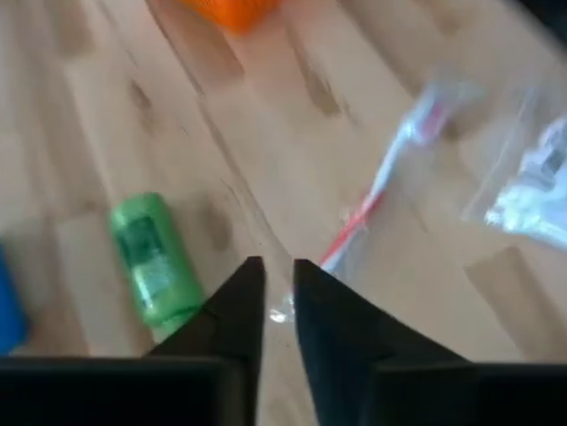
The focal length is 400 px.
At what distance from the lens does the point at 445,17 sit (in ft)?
1.047

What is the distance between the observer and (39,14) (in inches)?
15.19

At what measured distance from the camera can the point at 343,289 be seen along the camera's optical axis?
0.277ft

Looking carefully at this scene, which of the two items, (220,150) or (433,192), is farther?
(220,150)

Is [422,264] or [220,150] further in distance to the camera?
[220,150]

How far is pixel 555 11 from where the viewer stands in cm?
29.9

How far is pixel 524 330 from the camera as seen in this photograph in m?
0.233

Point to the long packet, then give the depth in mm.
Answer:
[380,182], 268 mm

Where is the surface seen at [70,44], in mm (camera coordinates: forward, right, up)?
(362, -204, 161)

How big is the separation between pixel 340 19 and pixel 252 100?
0.333ft

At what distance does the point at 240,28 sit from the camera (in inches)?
12.60

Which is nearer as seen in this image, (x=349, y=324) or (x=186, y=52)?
(x=349, y=324)

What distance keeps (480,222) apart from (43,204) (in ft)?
1.026

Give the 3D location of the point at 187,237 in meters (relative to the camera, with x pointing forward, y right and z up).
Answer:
(0.274, -0.067, -0.017)

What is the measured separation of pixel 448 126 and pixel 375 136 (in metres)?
0.048

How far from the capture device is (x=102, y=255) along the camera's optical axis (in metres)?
0.275

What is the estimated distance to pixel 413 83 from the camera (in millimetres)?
299

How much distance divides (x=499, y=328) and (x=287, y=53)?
9.60 inches
